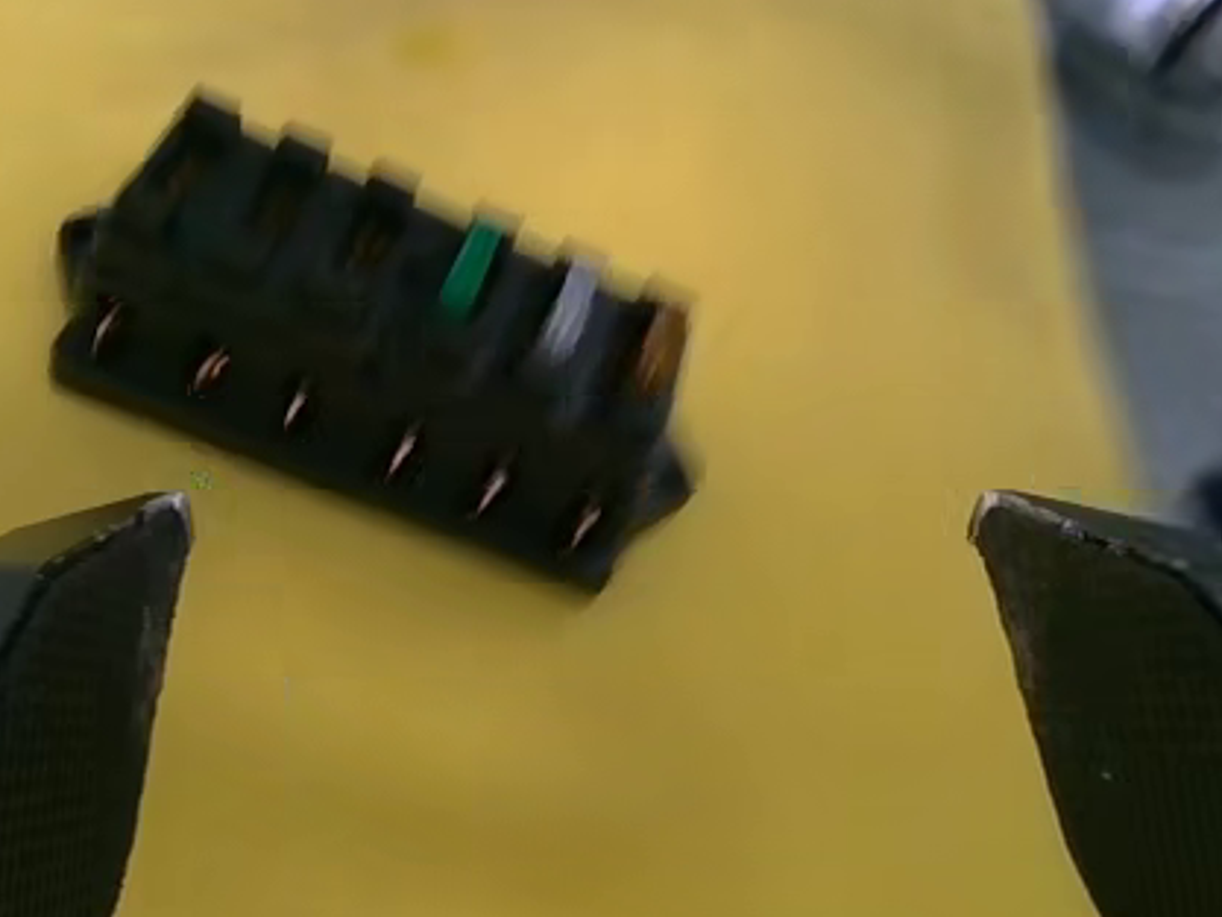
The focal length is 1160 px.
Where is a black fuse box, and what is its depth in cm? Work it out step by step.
Location: (273, 303)
Edges: (327, 485), (433, 215)
Size in the image = sqrt((433 - 327)**2 + (485 - 215)**2) = 290 px
Physical size ~ 4.4 cm
Depth = focal length * physical size / size in the image = 1160 * 4.4 / 290 = 17.6 cm
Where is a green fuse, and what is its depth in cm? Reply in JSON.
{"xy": [476, 259], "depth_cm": 17.2}
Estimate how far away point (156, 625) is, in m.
0.10
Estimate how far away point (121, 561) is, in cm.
8.6
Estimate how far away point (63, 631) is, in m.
0.07
